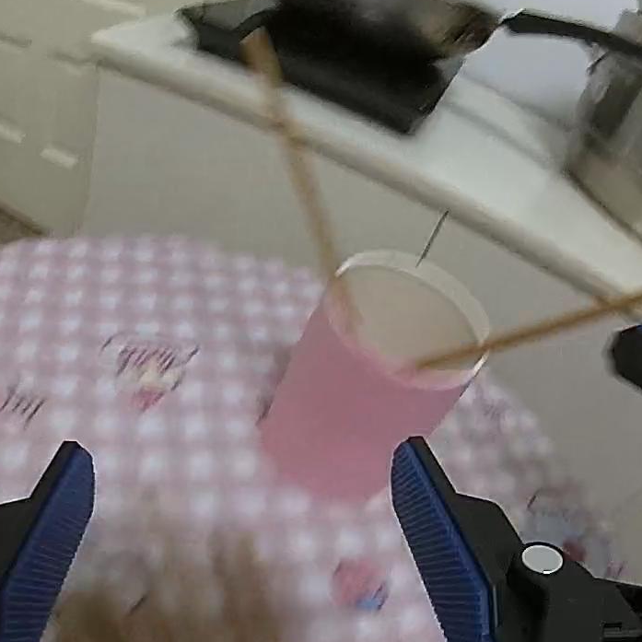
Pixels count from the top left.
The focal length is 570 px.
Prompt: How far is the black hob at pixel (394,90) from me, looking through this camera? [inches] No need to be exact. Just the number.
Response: 20

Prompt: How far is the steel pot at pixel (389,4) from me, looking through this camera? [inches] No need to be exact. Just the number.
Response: 20

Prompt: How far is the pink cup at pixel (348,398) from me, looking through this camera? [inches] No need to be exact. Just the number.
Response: 9

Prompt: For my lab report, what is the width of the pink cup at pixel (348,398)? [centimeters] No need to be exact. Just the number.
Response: 7

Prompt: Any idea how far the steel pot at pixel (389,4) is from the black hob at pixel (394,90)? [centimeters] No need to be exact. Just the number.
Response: 10

